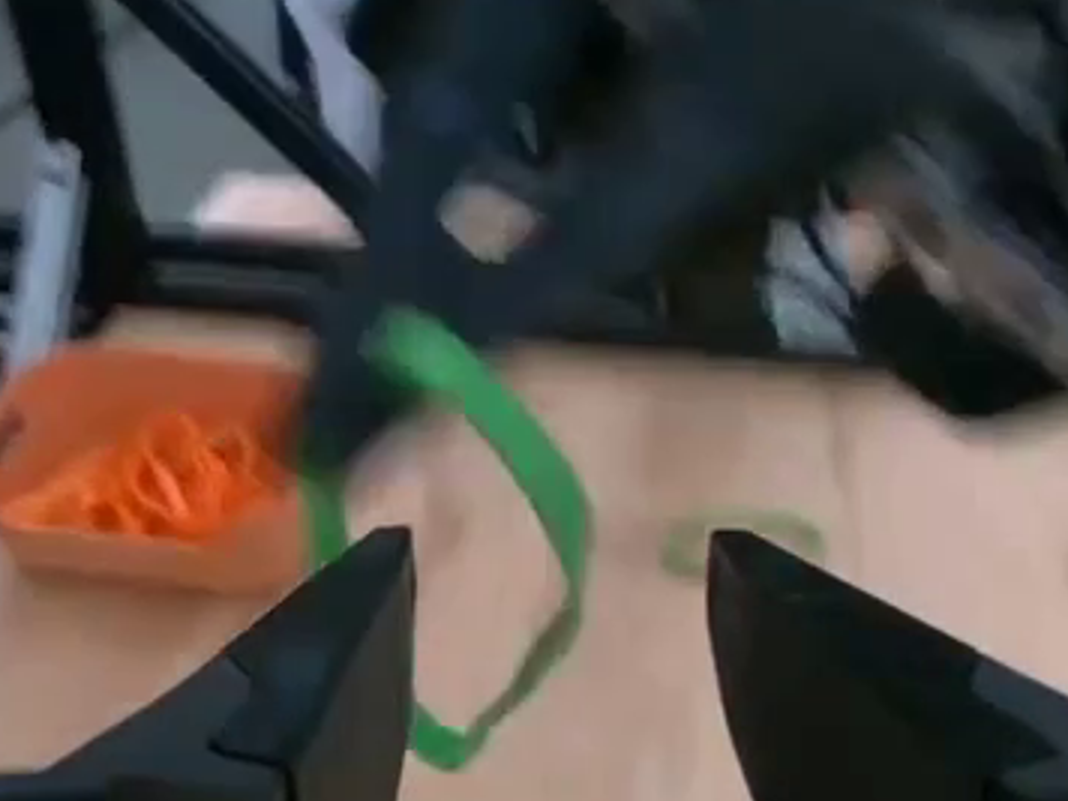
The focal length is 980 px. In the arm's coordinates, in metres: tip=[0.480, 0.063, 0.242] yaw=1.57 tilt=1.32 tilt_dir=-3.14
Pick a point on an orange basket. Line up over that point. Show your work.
Orange basket: pixel (67, 406)
Spot straight below the gripper: below the image
Error right in the image ≈ -0.204 m
Error up in the image ≈ 0.297 m
Image right, in the arm's axes = (cos(yaw), sin(yaw)) = (cos(1.57), sin(1.57)) = (0.001, 1.000)
Image up, in the arm's axes = (-sin(yaw), cos(yaw)) = (-1.000, 0.001)
Move = error right * image right + error up * image up = -0.204 * (0.001, 1.000) + 0.297 * (-1.000, 0.001) = (-0.297, -0.204) m
Target = tip + move = (0.480, 0.063) + (-0.297, -0.204) = (0.183, -0.141) m
Distance to move = sqrt((-0.297)^2 + (-0.204)^2) = 0.360 m
Lined up already (within 0.02 m)? 0.360 >= 0.02, so no
